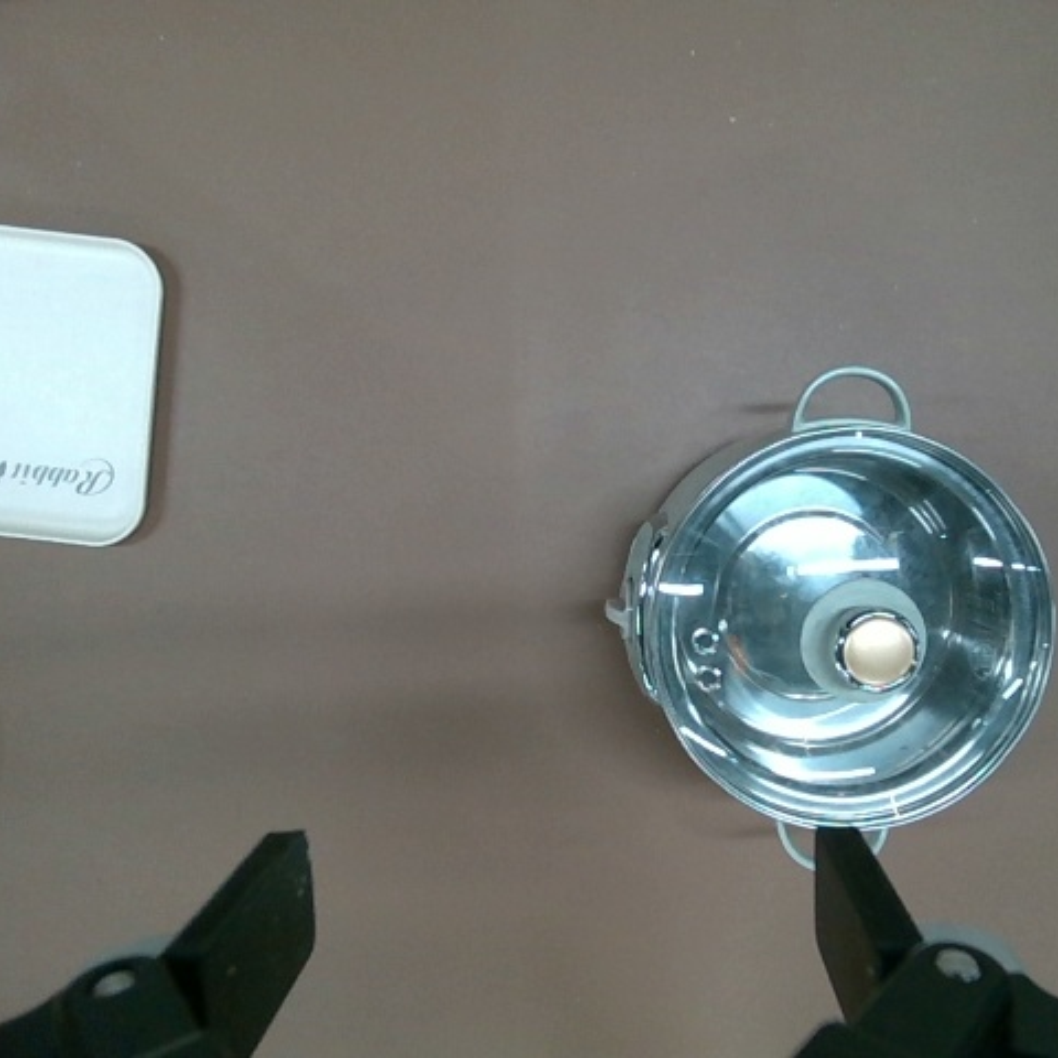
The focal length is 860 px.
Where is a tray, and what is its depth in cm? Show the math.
Position in the image: (23, 380)
Edge pixels: (13, 537), (40, 229)
Span in pixels = √((40 − 13)² + (537 − 229)²) = 309 px
True span ≈ 22.3 cm
Depth = focal length × true span / span in pixels = 860 × 22.3 / 309 = 62.1 cm
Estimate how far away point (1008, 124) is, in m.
0.611
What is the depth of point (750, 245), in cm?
61.5
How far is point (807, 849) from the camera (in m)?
0.640
